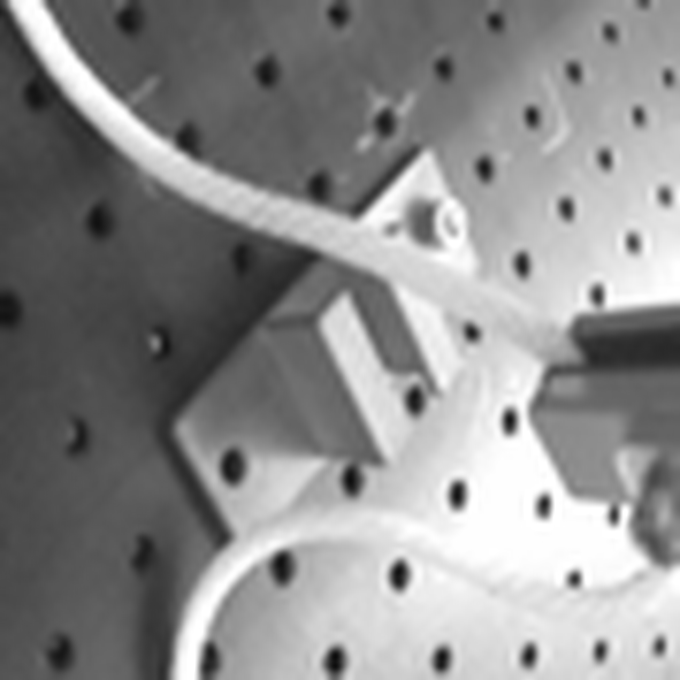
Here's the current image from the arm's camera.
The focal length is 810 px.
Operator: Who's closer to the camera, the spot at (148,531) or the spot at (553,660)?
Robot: spot at (148,531)
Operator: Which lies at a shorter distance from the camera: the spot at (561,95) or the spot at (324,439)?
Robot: spot at (324,439)
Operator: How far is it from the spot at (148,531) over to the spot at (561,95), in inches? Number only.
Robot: 6.3
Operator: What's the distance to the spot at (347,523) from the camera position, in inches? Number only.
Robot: 6.4
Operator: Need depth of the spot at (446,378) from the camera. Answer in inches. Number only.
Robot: 7.1
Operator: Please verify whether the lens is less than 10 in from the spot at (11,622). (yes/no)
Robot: Yes
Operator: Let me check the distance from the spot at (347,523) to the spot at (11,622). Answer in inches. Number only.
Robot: 2.9
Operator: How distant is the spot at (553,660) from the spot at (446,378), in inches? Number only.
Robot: 4.0
